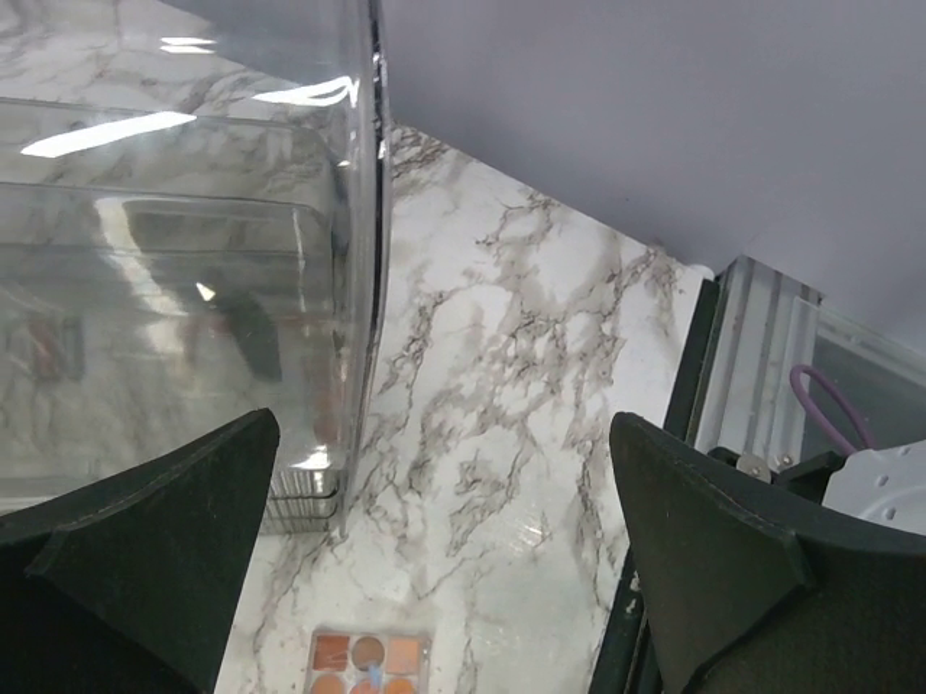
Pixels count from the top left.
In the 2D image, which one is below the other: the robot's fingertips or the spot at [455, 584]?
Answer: the spot at [455, 584]
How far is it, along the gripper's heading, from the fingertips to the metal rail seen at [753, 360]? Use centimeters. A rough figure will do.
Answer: 24
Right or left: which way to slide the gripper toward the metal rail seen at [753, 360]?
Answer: right
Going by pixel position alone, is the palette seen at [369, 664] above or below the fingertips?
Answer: below
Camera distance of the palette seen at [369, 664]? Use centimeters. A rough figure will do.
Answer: 33
